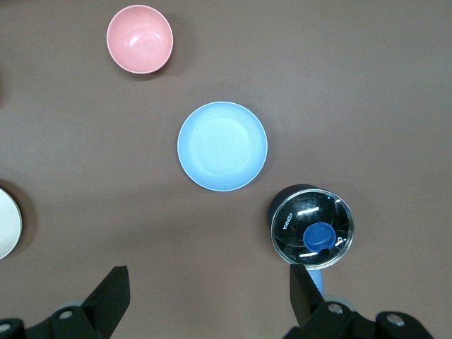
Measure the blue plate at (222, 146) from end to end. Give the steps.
Real size ~ 20.2 cm
Endpoints: (190, 178), (254, 114)
Apparent size = sqrt((254 - 190)**2 + (178 - 114)**2) = 91 px
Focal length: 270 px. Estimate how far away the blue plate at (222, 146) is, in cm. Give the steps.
Distance = focal length * real size / apparent size = 270 * 20.2 / 91 = 59.9 cm
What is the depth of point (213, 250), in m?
0.660
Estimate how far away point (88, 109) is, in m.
0.627
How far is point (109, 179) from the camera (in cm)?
64.4
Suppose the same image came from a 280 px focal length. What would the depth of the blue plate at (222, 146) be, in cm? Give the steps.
Distance = focal length * real size / apparent size = 280 * 20.2 / 91 = 62.2 cm
